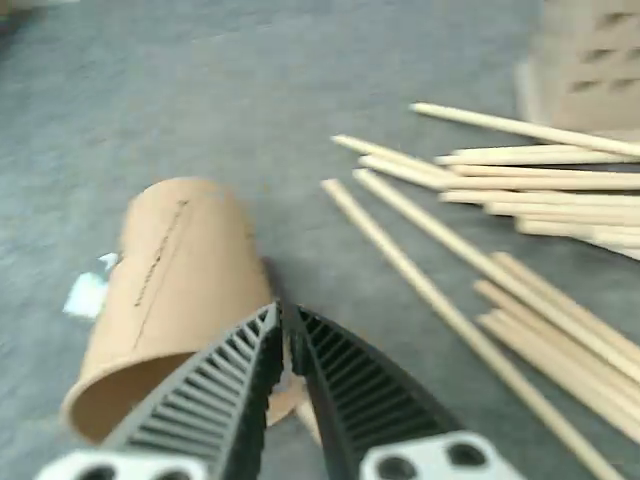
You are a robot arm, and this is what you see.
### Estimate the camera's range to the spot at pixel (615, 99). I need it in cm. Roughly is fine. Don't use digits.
Twenty centimetres.

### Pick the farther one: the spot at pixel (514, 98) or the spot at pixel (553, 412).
The spot at pixel (514, 98).

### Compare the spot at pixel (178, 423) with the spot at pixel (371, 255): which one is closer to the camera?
The spot at pixel (178, 423).

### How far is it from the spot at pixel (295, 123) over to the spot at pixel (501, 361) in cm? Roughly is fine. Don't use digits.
Thirteen centimetres.

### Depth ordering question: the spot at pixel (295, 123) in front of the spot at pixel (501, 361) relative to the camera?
No.

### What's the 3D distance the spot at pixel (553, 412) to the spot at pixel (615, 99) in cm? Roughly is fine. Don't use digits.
Fourteen centimetres.

